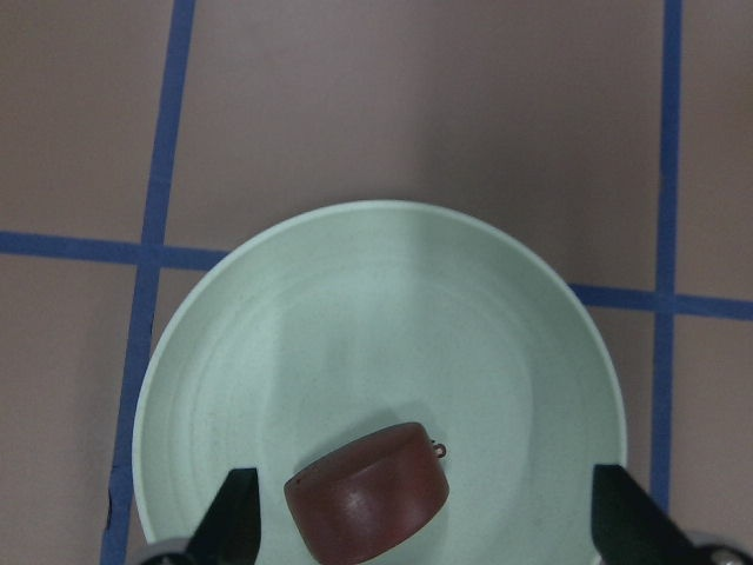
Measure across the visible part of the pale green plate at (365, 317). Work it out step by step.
True size ≈ 19.1 cm
Edges: (145, 383), (617, 383)
Apparent size = 617 − 145 = 472 px
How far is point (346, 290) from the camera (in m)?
0.242
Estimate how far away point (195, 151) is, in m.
0.245
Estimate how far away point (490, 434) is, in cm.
24.4
